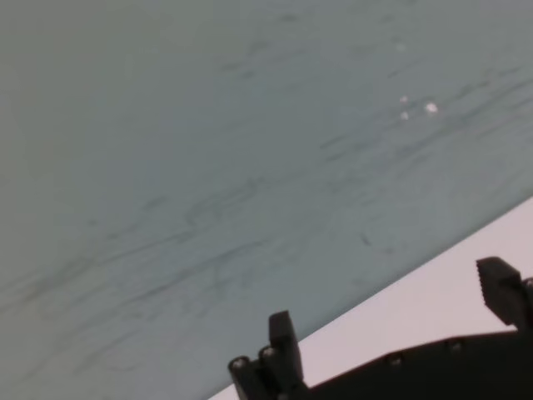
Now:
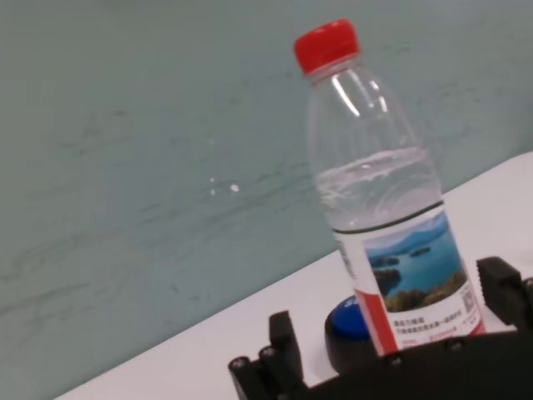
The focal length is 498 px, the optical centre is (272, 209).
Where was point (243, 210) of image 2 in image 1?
[443, 136]
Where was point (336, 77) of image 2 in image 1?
out of view
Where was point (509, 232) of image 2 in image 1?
out of view
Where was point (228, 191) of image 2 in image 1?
[424, 112]
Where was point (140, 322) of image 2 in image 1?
[329, 280]
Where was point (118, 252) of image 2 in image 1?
[301, 199]
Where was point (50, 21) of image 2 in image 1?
out of view
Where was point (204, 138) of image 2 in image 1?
[395, 44]
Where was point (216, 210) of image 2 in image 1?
[410, 138]
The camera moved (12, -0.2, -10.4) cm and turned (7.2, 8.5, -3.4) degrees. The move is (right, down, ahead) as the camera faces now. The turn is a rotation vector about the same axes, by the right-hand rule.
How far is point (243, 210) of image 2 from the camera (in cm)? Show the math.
Match in image 1: (443, 136)
Lens distortion: small
With the camera's turn undone = (443, 136) rotated by (-7.2, -8.5, 3.4) degrees = (365, 208)
Shift in x = 365 - 243 = 122 px
Pixels from centre = 365 - 272 = 93 px
Depth = (focal length · move right - pixels from centre · move ahead) / shift = (498 · 12 - 93 · (-10.4)) / 122 = (5976 - (-967.2)) / 122 = 6943.2 / 122 = 56.9 cm
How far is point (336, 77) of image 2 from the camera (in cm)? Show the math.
Match in image 1: out of view, so can't triangulate
Estimated depth ≈ 25.1 cm
